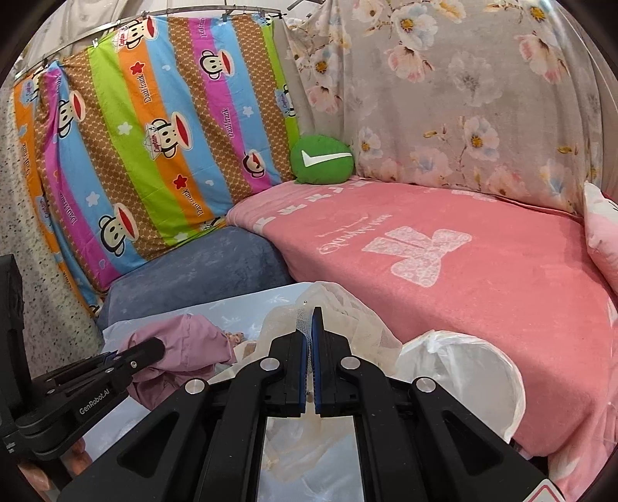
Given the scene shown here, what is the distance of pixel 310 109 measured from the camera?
1.151 m

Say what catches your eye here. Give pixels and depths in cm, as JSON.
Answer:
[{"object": "pink blanket", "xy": [463, 239], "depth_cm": 53.3}, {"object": "blue-grey cushion", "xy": [200, 270], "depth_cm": 79.0}, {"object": "white tick", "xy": [323, 158], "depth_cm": 121.0}, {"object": "white plastic bag", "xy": [463, 366], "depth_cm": 34.2}, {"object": "striped monkey-print sheet", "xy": [154, 134], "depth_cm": 73.6}, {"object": "grey floral sheet", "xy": [463, 97], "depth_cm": 58.3}]

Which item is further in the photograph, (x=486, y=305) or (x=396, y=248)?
(x=396, y=248)

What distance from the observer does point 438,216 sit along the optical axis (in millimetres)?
677

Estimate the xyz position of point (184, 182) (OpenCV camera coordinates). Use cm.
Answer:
(-55.8, -34.1, 91.5)

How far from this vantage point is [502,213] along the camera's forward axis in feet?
1.970

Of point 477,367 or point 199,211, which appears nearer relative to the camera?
point 477,367

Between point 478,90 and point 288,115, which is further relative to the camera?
point 288,115

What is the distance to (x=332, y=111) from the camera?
3.600ft

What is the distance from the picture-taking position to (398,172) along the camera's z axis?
106.9cm

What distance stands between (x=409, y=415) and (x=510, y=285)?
0.476m

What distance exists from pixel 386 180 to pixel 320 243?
718 millimetres

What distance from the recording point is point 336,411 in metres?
0.066

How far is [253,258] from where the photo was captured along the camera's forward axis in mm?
858

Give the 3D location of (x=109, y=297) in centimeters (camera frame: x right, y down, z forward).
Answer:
(-86.2, 16.4, 74.9)

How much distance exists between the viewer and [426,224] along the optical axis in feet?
2.107

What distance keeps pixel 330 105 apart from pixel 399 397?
1.331 meters

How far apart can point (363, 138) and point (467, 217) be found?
687mm
